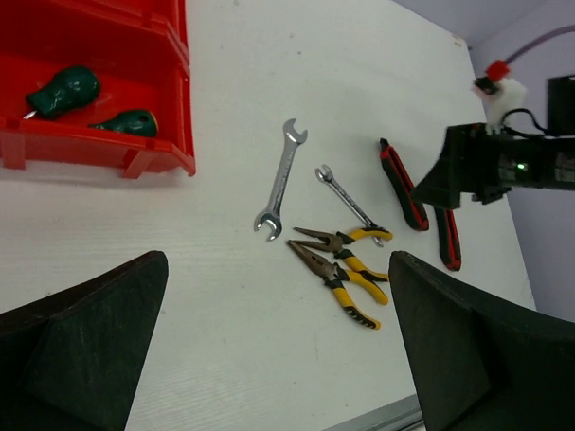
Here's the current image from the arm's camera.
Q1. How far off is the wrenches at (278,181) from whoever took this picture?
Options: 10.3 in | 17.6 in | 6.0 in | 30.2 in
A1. 17.6 in

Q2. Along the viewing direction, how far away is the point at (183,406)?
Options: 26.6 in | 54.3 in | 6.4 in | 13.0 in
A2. 13.0 in

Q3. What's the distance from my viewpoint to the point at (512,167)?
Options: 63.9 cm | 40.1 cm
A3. 40.1 cm

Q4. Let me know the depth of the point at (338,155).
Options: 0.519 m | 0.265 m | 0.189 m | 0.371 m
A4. 0.519 m

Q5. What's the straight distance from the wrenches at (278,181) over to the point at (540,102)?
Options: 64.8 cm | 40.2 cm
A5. 64.8 cm

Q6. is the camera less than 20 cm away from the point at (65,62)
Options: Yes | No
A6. No

